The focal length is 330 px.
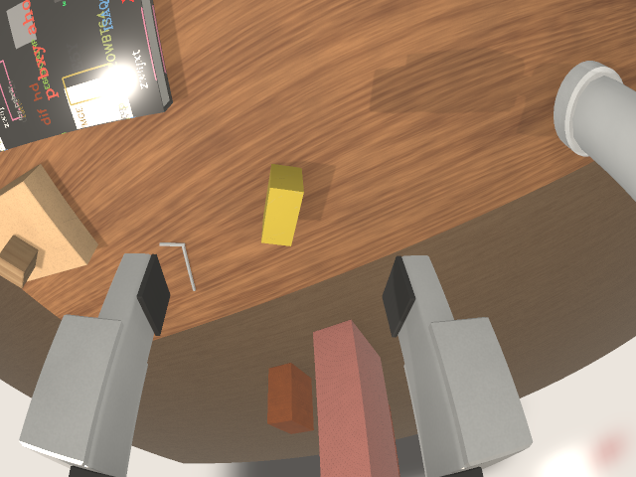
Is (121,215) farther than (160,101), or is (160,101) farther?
(121,215)

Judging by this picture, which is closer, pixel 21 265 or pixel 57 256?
pixel 21 265

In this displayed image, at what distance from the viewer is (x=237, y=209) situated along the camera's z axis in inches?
11.06

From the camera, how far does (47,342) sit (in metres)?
1.800

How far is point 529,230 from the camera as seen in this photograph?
4.532 ft

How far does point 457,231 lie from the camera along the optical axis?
1346 mm

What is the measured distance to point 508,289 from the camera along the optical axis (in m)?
1.676

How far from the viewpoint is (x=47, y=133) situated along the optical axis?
7.41 inches

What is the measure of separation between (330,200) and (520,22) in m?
0.218

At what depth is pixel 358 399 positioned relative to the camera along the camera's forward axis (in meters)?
1.372

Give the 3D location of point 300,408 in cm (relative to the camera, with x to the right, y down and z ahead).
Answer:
(-8.7, 102.3, 183.3)

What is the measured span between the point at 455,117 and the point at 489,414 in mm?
226

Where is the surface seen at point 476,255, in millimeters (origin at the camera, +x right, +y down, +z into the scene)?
(749, 81, 1461)

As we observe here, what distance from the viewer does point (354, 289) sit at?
154.0cm

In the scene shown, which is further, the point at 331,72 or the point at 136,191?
the point at 136,191

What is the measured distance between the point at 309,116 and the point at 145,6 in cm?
13.9

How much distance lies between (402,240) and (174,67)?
0.824ft
